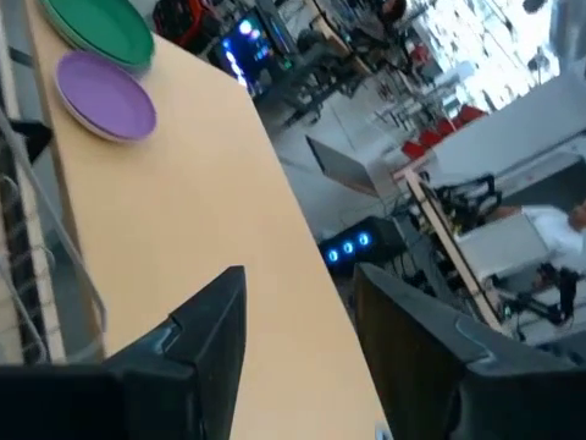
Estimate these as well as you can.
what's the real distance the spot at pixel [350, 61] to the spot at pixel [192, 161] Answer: 2.427 metres.
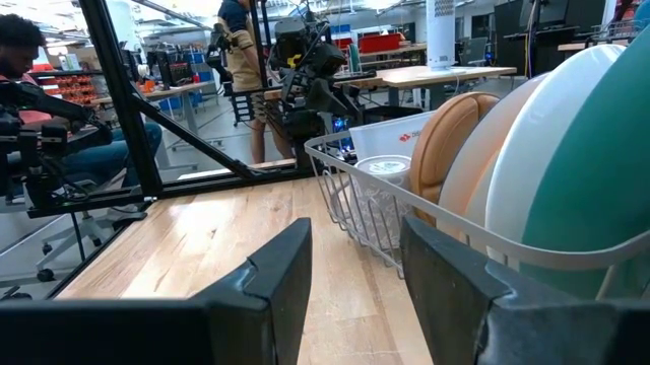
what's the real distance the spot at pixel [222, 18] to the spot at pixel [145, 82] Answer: 1.499 metres.
